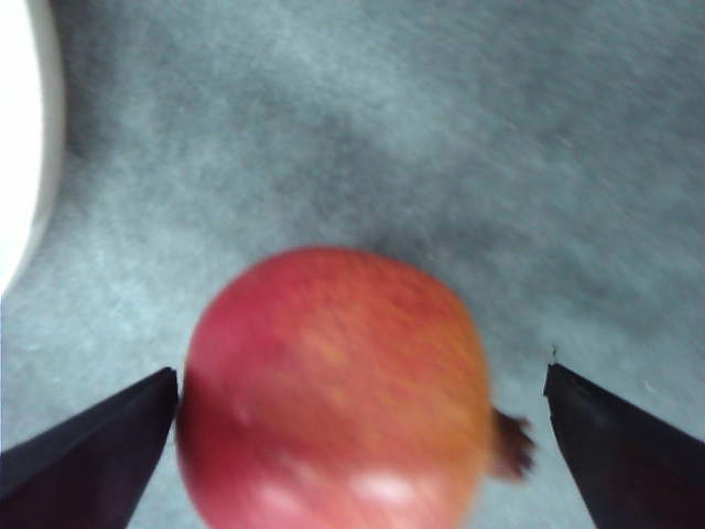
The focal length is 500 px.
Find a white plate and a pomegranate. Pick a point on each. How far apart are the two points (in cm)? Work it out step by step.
White plate: pixel (22, 132), depth ≈ 14.9 cm
Pomegranate: pixel (331, 386), depth ≈ 9.7 cm
Offset in the image plane ≈ 11.4 cm
Depth offset = 14.9 - 9.7 = 5.2 cm
Total distance = √(offset in the image plane² + depth offset²) = √(11.4² + 5.2²) = 12.5 cm
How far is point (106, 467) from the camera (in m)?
0.087
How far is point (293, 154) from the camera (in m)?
0.149
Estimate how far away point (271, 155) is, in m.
0.150
